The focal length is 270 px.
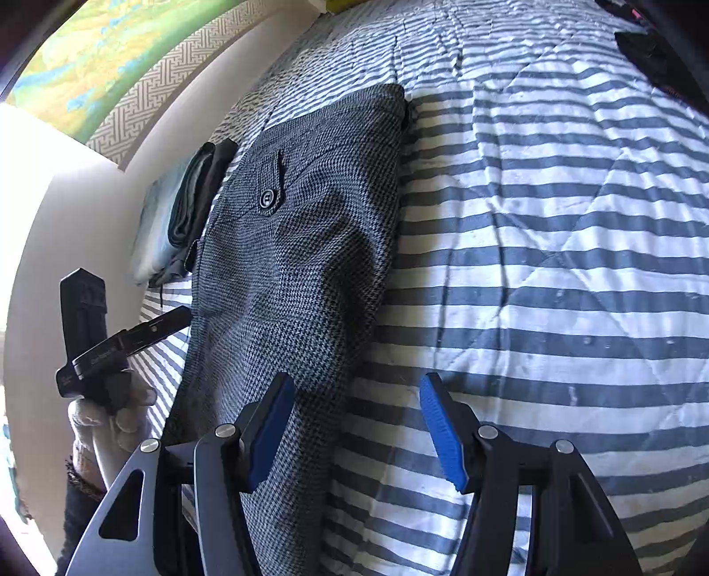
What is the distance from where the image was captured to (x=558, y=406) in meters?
0.086

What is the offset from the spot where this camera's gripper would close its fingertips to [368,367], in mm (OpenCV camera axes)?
(6, -3, 16)

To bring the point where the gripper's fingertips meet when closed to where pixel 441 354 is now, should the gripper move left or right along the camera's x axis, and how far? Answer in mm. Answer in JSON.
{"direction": "right", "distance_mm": 40}

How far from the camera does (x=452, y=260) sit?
134 mm

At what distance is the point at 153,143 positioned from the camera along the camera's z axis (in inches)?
19.12

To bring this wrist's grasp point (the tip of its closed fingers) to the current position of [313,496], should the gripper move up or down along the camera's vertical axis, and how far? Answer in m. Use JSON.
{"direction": "down", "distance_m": 0.060}

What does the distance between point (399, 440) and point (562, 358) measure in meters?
0.087

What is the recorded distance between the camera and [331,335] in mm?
131

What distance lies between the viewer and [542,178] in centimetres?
11.2

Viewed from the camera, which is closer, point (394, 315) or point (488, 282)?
point (488, 282)

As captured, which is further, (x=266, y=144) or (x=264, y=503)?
(x=266, y=144)

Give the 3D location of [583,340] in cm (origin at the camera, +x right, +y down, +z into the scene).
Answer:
(9.9, 1.5, 8.6)

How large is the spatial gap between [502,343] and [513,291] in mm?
25

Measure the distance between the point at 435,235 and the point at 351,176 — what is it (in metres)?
0.062

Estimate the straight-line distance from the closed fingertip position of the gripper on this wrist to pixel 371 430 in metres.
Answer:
0.030

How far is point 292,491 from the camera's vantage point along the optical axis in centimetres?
10.6

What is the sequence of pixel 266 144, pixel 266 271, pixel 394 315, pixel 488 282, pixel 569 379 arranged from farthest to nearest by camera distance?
pixel 266 144
pixel 266 271
pixel 394 315
pixel 488 282
pixel 569 379

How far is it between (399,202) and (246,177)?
0.164m

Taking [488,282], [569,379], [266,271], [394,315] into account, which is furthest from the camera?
[266,271]

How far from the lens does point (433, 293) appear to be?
0.136 m

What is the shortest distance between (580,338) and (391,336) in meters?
0.097

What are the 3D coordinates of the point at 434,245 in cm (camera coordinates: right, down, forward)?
(4.4, -3.4, 14.3)

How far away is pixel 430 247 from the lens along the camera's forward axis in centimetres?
14.4

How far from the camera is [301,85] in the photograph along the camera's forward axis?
0.361 meters

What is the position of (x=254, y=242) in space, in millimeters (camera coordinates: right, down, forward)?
(-82, -52, 203)

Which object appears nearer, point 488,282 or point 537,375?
point 537,375

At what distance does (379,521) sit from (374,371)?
8.6 cm
